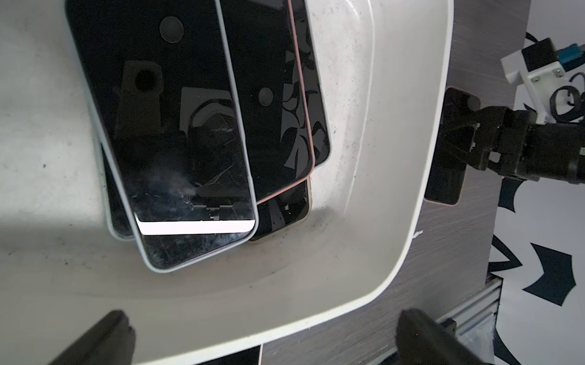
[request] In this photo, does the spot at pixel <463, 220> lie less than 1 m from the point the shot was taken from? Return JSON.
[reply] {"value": true}
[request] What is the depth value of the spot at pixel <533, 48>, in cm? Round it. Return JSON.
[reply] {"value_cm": 34}
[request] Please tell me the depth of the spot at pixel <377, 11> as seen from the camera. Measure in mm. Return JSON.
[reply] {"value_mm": 257}
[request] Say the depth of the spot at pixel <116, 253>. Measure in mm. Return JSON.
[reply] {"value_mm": 181}
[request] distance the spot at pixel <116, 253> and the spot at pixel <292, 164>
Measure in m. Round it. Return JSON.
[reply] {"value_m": 0.14}
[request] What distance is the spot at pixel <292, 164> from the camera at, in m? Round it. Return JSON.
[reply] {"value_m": 0.21}
